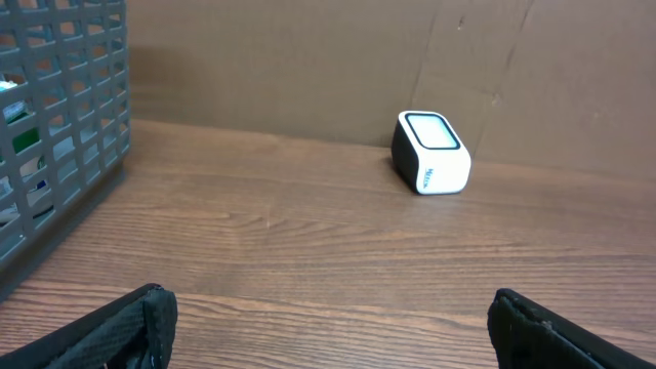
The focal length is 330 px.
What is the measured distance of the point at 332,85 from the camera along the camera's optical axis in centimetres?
57.8

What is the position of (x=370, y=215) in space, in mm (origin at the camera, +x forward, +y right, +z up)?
(429, 53, -39)

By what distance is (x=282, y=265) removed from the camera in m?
0.334

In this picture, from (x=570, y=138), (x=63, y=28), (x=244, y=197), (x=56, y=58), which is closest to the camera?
(x=56, y=58)

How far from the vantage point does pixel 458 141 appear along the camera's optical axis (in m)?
0.505

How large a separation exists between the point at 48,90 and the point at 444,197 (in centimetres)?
46.5

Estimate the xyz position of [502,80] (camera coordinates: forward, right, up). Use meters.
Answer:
(0.571, 0.300, 0.181)

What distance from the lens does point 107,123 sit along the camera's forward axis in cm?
37.1

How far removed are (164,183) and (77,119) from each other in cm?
15.1

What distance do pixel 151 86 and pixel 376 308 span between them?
0.534 metres

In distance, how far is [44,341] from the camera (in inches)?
2.42

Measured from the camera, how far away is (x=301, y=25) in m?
0.530

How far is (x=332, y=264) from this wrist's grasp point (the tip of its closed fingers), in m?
0.254

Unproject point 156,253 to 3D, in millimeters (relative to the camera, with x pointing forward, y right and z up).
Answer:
(325, -170, -67)

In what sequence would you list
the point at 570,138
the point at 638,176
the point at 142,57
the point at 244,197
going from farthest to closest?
1. the point at 638,176
2. the point at 570,138
3. the point at 142,57
4. the point at 244,197

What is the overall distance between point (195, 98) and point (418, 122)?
38.9cm

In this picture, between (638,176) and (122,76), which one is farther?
(638,176)

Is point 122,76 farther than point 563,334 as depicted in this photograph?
Yes

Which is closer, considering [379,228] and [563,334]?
[563,334]

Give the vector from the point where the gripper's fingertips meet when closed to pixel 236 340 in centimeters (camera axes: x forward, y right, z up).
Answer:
(16.3, -7.1, -8.7)

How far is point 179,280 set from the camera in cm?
30.1

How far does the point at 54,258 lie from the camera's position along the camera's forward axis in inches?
11.90

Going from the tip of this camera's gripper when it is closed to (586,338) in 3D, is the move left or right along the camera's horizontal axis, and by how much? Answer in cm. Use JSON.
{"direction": "right", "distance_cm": 5.2}

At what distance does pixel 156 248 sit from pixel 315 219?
175mm

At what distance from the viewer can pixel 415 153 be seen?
0.474 meters

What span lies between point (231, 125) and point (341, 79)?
219mm

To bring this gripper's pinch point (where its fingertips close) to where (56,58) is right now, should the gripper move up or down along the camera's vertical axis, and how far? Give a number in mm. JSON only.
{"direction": "up", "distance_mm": 132}
